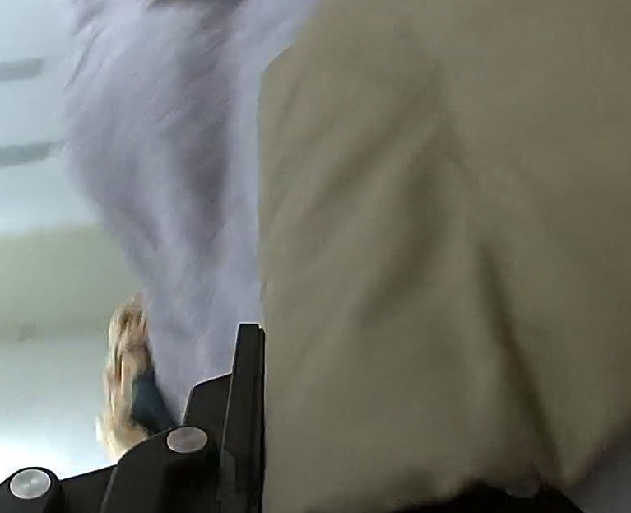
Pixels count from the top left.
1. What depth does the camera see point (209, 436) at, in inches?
3.2
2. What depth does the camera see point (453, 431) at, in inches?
2.6
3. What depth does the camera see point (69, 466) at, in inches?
88.5
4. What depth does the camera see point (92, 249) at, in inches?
112.3
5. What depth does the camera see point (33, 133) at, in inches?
78.5
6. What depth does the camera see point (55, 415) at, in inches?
99.9
